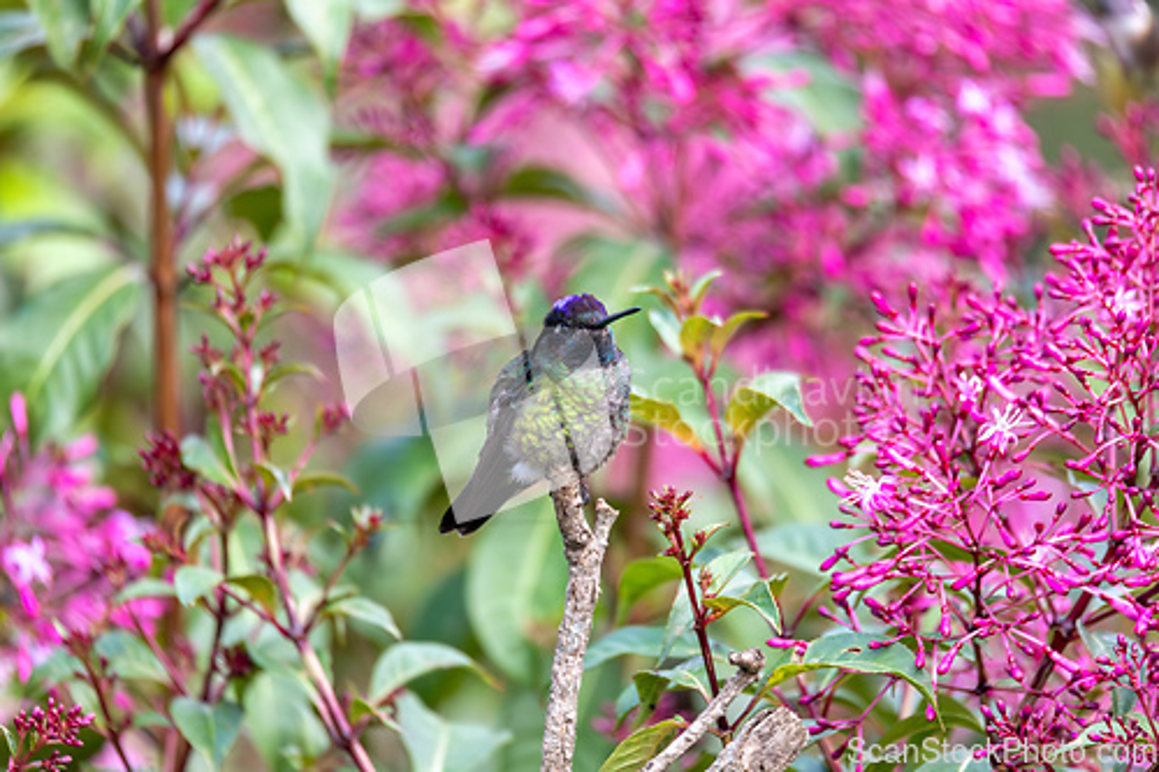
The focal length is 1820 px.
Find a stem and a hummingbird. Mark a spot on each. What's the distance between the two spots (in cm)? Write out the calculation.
Stem: at (573, 620), depth ≈ 59.1 cm
Hummingbird: at (550, 411), depth ≈ 57.9 cm
Difference across the image ≈ 6.8 cm
Depth difference = 59.1 - 57.9 = 1.2 cm
Total distance = √(difference across the image² + depth difference²) = √(6.8² + 1.2²) = 6.9 cm
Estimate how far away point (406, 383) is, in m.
0.684
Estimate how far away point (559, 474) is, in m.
0.579
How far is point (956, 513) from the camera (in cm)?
61.5
